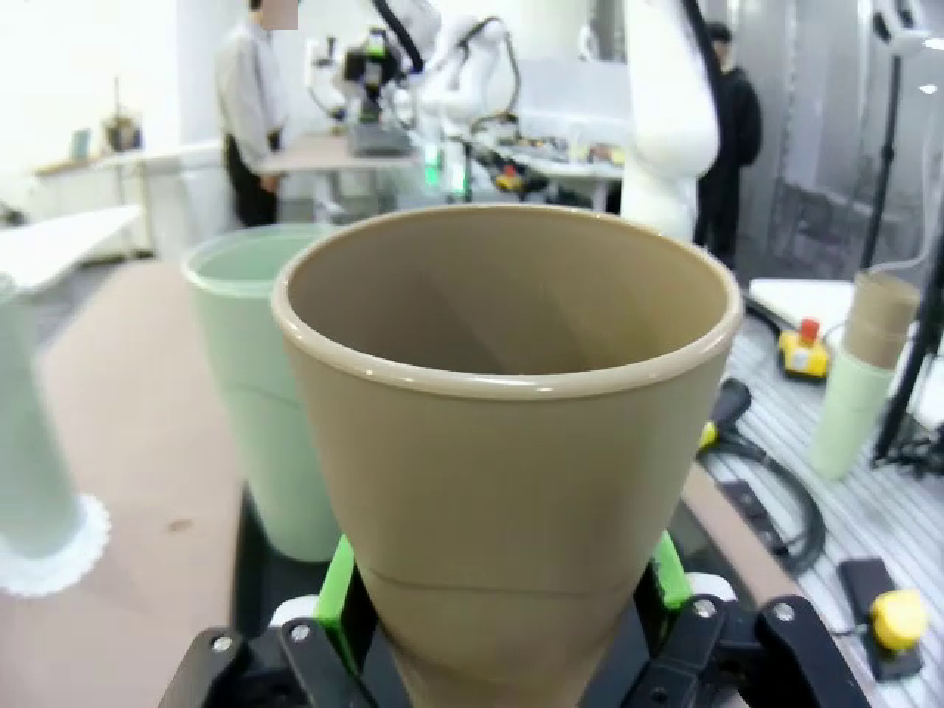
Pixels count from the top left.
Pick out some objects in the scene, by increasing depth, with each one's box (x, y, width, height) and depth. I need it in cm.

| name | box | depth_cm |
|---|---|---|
| white lace coaster | [0, 494, 111, 105] | 22.5 |
| light green cup | [0, 274, 81, 284] | 23.3 |
| light green cup | [183, 224, 158, 338] | 23.9 |
| black tray | [232, 496, 517, 212] | 25.7 |
| light green cup | [810, 348, 84, 133] | 50.3 |

